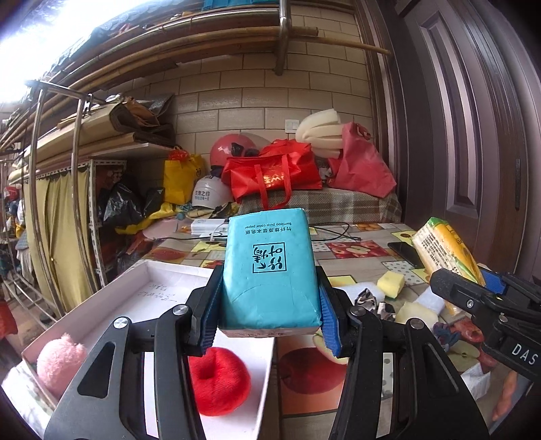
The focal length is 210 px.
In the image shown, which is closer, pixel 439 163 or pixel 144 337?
pixel 144 337

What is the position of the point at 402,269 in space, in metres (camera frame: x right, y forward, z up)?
(0.307, 0.397, -0.110)

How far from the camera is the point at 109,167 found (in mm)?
871

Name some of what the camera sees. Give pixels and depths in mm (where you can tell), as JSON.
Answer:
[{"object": "red bag", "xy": [274, 173], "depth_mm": 824}, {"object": "red plush ball", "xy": [220, 382], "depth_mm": 117}, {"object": "teal tissue pack", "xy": [269, 271], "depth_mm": 101}, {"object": "pink plush toy", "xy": [59, 360]}, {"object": "yellow tissue pack", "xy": [446, 250]}, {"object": "white box", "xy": [135, 291], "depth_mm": 286}]

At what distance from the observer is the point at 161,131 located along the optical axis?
0.964 metres

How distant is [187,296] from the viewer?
30.7 cm

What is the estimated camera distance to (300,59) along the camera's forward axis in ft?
3.305

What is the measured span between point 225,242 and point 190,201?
1.592ft

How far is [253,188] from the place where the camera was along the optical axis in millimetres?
819

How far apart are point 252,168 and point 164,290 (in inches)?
25.07

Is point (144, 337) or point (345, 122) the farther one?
point (345, 122)

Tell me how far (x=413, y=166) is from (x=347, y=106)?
57.3 cm

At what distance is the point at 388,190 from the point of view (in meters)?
0.770

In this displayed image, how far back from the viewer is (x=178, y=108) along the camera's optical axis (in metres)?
1.078

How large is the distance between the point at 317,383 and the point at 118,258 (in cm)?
109.8

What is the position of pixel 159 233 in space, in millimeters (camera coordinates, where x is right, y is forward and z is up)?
(-497, 865, -51)

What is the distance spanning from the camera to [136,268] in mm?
297

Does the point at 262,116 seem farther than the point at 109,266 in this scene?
Yes
